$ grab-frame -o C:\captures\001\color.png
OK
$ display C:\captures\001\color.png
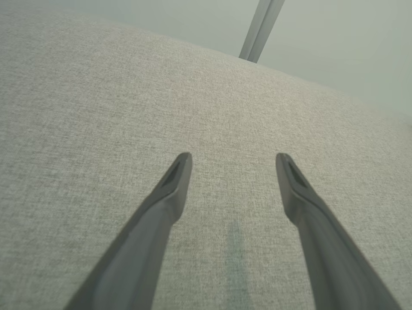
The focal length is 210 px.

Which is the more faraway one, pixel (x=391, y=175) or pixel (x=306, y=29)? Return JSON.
{"answer": "pixel (x=306, y=29)"}

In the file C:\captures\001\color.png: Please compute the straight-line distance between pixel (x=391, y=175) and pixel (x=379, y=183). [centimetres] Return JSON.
{"answer_cm": 3.6}

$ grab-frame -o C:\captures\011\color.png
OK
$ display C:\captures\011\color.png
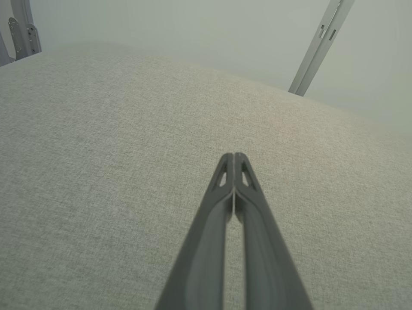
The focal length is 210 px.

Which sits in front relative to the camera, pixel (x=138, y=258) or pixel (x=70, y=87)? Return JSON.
{"answer": "pixel (x=138, y=258)"}

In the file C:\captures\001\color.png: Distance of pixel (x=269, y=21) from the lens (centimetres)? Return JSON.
{"answer_cm": 55.4}

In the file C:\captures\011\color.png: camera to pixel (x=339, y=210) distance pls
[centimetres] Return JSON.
{"answer_cm": 20.8}

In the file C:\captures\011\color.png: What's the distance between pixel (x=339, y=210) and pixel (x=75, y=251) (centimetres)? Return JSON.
{"answer_cm": 23.7}

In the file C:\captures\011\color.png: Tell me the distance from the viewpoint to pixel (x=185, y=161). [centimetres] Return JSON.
{"answer_cm": 21.7}

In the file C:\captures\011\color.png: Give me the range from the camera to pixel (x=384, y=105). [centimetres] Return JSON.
{"answer_cm": 69.0}

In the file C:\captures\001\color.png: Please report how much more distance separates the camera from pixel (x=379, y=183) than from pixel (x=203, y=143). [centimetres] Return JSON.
{"answer_cm": 2.7}

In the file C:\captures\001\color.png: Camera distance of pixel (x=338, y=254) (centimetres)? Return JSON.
{"answer_cm": 5.9}

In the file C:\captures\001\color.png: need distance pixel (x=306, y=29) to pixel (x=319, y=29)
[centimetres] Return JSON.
{"answer_cm": 3.8}

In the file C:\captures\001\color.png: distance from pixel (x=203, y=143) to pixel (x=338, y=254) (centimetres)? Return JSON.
{"answer_cm": 12.4}

